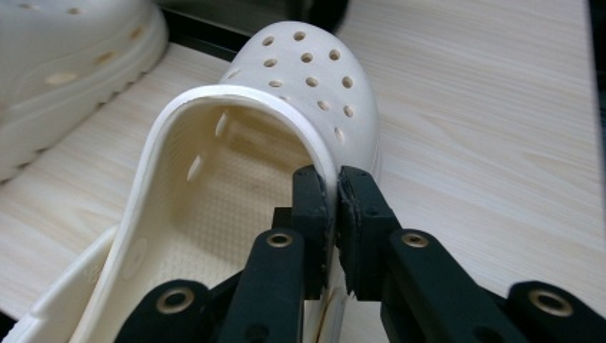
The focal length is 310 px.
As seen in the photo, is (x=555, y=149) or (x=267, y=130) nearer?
(x=267, y=130)

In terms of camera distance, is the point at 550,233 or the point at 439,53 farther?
the point at 439,53

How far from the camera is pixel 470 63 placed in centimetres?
31.1

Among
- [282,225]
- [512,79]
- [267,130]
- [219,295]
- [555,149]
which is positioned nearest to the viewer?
[219,295]

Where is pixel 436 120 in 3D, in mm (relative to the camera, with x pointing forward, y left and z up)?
(269, -116, 44)

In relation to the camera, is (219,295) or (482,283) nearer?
(219,295)

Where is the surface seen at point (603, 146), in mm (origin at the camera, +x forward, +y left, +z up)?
(262, -255, 21)

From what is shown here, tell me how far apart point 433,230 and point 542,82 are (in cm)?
21.0

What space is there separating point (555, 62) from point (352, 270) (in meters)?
0.370

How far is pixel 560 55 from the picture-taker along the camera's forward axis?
1.060ft

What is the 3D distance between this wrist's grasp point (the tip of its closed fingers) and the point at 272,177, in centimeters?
8.2

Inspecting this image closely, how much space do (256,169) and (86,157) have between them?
0.485 feet

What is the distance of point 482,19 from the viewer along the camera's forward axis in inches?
13.90

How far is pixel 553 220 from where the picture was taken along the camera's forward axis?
221 millimetres

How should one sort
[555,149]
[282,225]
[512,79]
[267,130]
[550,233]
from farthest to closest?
[512,79]
[555,149]
[550,233]
[267,130]
[282,225]

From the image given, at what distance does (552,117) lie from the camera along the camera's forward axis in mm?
275

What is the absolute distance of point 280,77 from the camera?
0.143 meters

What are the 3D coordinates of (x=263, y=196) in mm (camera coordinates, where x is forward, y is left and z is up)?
(187, 23, -15)

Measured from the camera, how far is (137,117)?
0.855 feet

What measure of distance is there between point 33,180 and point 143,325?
245mm

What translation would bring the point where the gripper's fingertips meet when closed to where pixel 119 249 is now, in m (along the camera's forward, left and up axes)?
(0.007, 0.080, -0.024)

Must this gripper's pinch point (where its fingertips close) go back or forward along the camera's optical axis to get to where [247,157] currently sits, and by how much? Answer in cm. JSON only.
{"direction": "forward", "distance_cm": 7.5}

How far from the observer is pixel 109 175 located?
0.755ft

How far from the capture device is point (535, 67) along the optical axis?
0.311 metres

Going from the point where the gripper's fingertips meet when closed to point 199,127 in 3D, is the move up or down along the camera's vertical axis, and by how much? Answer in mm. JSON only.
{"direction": "up", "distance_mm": 28}

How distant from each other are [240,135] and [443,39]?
0.877 feet

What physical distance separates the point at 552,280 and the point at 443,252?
0.640 feet
